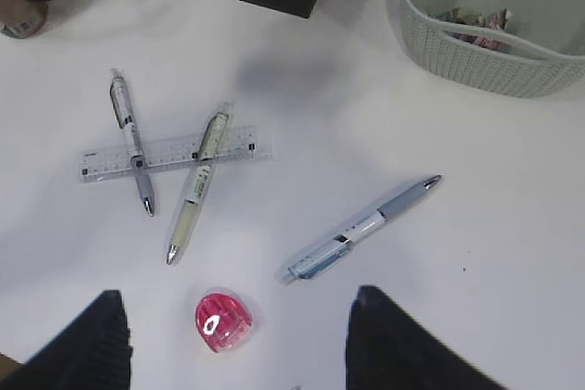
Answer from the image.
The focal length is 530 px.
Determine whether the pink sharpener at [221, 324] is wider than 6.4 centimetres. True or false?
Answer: false
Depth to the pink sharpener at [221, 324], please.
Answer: The depth is 40.4 centimetres.
